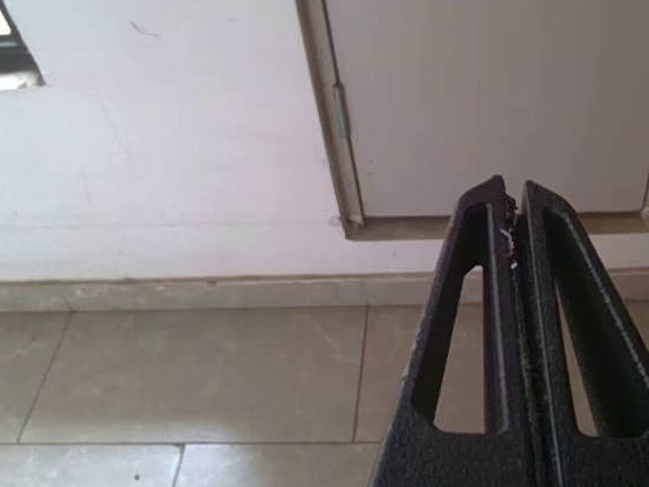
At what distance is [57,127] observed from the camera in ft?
4.18

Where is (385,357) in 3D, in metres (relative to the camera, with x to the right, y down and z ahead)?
(0.116, 0.207, 1.401)

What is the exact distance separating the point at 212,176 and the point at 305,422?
1.478 feet

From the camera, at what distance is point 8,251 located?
1.52 metres

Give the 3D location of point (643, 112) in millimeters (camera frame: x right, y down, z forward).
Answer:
(502, -208, 1133)

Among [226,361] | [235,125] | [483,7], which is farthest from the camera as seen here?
[226,361]

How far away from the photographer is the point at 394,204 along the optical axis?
4.424ft

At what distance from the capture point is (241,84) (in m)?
1.17

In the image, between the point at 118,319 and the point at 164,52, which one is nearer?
the point at 164,52

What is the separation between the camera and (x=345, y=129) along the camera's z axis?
48.70 inches

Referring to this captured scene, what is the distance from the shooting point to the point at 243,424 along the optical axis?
1.37 m

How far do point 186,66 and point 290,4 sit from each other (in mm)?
195

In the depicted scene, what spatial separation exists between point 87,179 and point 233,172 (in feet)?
0.83

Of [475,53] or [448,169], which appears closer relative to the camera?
[475,53]

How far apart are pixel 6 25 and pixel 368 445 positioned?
878 mm

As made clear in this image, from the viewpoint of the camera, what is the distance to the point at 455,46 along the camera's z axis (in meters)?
1.10

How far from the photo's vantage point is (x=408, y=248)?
1376 mm
